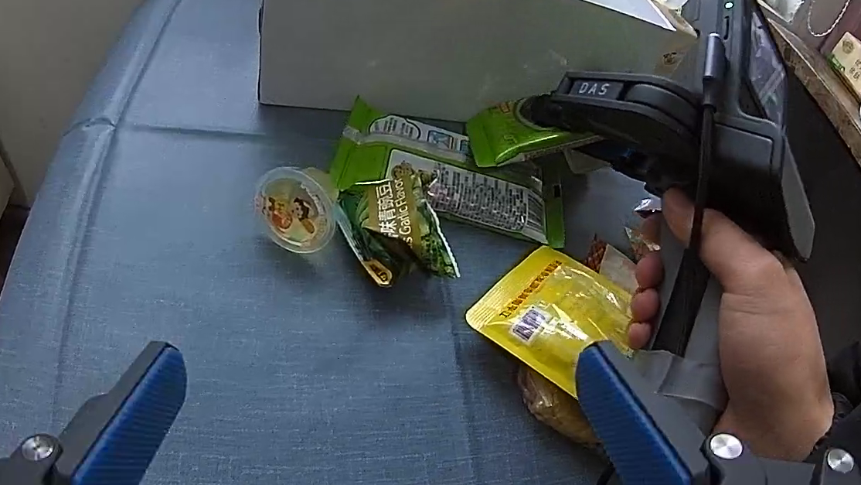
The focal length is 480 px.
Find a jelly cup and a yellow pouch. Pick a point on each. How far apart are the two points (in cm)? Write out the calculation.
Jelly cup: at (297, 210), depth ≈ 24.4 cm
Yellow pouch: at (548, 315), depth ≈ 22.6 cm
Offset across the image ≈ 13.8 cm
Depth offset = 24.4 − 22.6 = 1.8 cm
Distance = √(offset across the image² + depth offset²) = √(13.8² + 1.8²) = 13.9 cm
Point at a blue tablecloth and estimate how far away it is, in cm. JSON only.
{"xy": [239, 369], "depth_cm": 20.7}
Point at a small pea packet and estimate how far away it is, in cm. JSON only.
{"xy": [401, 230], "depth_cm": 23.6}
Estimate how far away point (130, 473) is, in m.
0.075
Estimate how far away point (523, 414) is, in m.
0.220
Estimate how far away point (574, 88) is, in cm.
20.9
